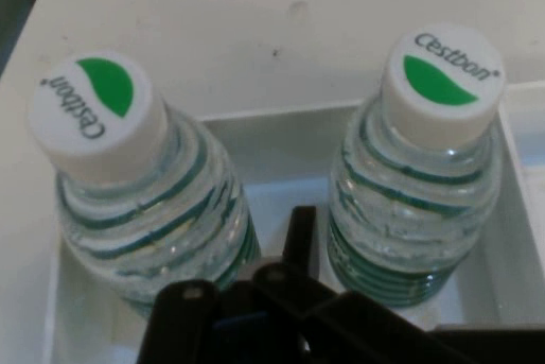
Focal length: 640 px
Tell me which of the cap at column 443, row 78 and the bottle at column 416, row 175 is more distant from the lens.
Given the cap at column 443, row 78 and the bottle at column 416, row 175, the farther one from the lens is the bottle.
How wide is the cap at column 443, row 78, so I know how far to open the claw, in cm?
For the cap at column 443, row 78, the width is 3.0 centimetres.
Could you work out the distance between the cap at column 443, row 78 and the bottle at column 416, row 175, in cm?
A string stretched from the cap at column 443, row 78 to the bottle at column 416, row 175 would measure 3.9 centimetres.
